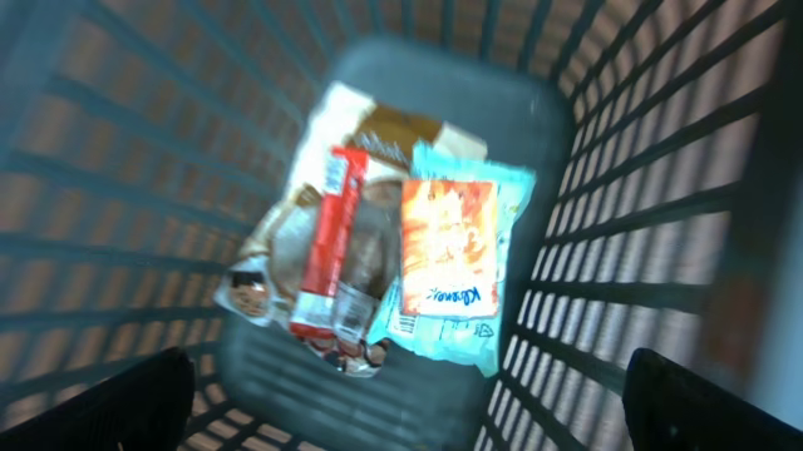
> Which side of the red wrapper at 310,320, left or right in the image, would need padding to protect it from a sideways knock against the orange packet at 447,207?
right
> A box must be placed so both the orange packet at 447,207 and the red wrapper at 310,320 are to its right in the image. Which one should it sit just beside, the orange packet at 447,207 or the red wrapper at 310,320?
the red wrapper
